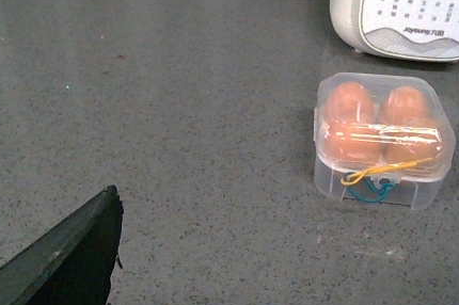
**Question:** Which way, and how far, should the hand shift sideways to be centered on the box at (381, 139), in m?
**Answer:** About 0.08 meters to the right, I think.

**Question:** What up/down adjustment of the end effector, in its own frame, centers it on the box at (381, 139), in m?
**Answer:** It's 0.10 meters down in the gripper's frame.

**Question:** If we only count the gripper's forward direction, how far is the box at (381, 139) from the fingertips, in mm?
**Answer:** Around 178 millimeters forward.

